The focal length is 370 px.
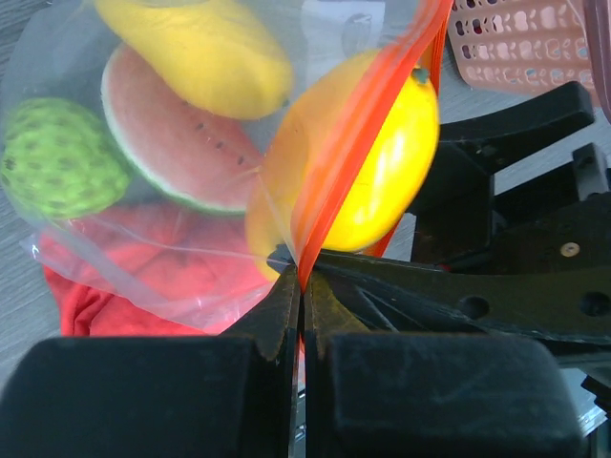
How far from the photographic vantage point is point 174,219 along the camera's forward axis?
28.8 centimetres

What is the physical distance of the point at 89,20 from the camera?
0.252 meters

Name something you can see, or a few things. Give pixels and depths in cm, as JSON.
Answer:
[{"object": "red zipper strip", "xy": [355, 143], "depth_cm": 12.1}, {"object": "zip-top bag", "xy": [144, 259], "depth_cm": 29.0}]

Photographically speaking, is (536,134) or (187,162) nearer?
(536,134)

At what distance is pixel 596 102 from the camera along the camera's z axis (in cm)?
25.1

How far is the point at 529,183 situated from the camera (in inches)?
7.10

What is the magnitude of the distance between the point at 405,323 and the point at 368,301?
18 millimetres

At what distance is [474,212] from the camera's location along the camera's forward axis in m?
0.185

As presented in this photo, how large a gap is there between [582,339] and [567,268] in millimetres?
36

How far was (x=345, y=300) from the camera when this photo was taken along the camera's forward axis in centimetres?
13.6

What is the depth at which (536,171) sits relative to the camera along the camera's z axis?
1.526 feet

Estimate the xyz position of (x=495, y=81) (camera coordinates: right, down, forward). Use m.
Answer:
(0.170, -0.134, 0.333)

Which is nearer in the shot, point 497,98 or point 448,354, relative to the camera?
point 448,354

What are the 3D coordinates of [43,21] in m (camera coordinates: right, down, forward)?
(-0.176, -0.140, 0.248)

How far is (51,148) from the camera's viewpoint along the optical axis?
250 millimetres

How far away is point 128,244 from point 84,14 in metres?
0.163

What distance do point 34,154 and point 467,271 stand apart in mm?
278

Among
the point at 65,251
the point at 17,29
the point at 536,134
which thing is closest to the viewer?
the point at 536,134
